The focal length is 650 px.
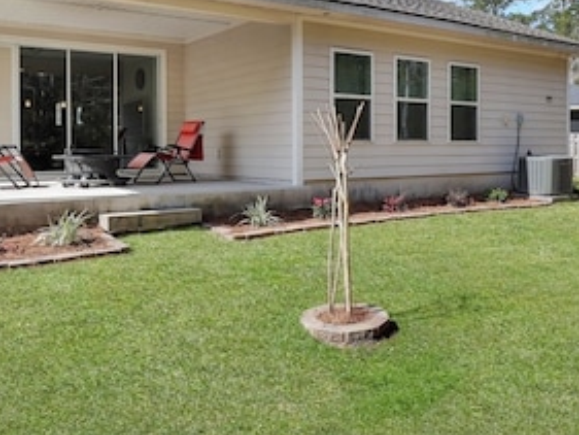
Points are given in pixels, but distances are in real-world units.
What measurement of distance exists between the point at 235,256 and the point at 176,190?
2422 millimetres

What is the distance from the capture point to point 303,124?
879 centimetres

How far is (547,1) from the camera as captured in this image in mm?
42830

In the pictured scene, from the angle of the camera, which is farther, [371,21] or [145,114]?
[145,114]

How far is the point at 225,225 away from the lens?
7.58 meters

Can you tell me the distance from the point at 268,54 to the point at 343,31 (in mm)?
1130

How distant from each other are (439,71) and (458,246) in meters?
4.50

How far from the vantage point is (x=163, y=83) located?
37.5 ft

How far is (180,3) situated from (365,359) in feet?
18.0

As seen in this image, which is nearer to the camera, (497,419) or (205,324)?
(497,419)

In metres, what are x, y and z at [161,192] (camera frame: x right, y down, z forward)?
(-1.55, -0.32, 7.96)

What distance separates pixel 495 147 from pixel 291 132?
13.4 feet

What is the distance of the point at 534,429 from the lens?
310 centimetres

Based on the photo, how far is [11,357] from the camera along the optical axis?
3877 mm

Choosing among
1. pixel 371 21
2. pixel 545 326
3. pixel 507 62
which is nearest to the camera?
pixel 545 326

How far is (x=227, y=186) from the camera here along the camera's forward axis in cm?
866

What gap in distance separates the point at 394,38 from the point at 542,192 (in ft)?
11.2

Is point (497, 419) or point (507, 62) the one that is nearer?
point (497, 419)

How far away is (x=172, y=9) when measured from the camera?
7905mm

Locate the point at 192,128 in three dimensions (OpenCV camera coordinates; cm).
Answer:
(-146, -137, 977)

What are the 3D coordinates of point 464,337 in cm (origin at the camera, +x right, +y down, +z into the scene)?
(112, 75, 419)

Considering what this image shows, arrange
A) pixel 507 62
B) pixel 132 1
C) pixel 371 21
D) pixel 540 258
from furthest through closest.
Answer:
pixel 507 62, pixel 371 21, pixel 132 1, pixel 540 258

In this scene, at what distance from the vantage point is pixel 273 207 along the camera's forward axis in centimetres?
853
